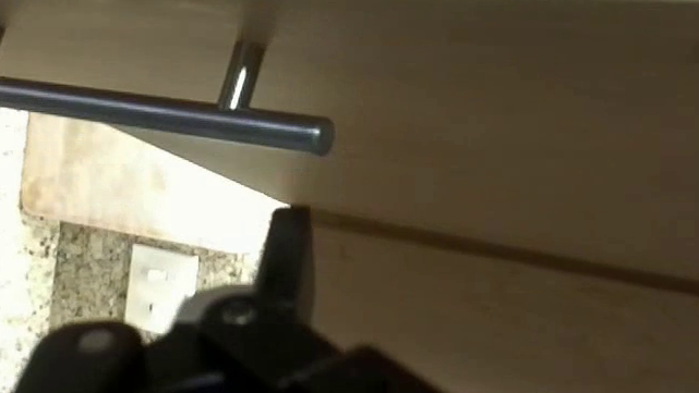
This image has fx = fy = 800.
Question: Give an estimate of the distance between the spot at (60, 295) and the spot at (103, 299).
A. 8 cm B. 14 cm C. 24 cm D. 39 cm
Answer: A.

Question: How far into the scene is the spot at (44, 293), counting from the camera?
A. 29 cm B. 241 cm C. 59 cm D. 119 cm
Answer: D.

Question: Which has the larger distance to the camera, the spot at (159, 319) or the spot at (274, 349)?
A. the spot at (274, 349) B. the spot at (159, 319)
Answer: B.

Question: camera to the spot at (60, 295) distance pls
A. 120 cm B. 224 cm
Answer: A.

